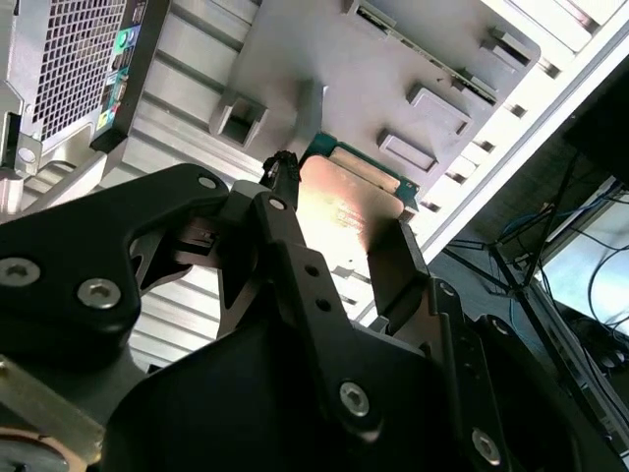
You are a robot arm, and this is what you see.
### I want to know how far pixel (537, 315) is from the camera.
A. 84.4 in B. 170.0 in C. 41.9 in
C.

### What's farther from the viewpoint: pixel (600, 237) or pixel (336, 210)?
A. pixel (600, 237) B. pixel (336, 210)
A.

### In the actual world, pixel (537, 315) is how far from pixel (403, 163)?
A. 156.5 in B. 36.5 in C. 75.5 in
B.

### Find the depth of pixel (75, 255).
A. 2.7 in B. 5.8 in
A.

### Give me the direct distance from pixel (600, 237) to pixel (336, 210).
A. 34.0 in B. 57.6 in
B.

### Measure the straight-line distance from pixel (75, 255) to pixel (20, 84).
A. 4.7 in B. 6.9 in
B.

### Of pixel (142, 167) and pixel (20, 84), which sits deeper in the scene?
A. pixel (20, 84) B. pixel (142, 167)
B.

